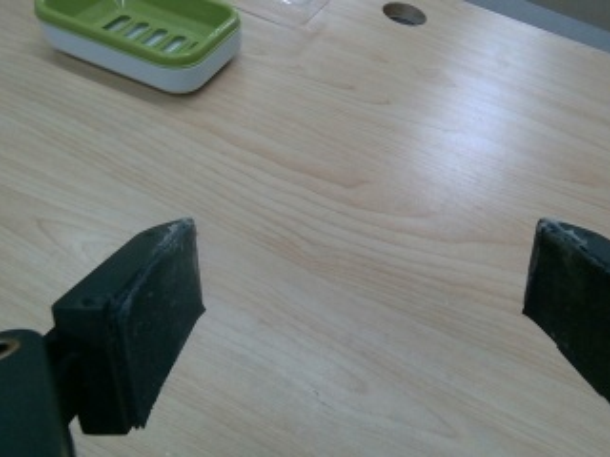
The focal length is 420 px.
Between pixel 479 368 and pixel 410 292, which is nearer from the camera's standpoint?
pixel 479 368

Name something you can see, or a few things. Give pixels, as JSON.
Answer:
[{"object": "dish", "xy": [142, 37]}]

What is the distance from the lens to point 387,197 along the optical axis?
0.281 metres

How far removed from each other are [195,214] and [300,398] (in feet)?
0.413

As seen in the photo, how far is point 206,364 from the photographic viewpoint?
0.676 ft

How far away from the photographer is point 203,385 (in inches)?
7.88

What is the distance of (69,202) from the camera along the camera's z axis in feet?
0.839

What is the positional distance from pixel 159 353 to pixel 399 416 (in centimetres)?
15.5

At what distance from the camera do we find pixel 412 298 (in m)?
0.236

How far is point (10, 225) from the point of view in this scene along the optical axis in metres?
0.243

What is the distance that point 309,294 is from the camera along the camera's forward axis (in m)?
0.233

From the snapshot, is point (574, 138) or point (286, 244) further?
point (574, 138)

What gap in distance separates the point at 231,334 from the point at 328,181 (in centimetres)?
12.2

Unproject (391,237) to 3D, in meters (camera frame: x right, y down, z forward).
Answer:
(0.056, 0.005, 0.261)

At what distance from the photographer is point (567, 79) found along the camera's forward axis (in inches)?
15.66

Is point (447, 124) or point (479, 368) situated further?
point (447, 124)

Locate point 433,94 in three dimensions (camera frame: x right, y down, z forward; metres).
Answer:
(0.114, -0.119, 0.358)

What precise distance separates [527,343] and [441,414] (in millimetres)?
69
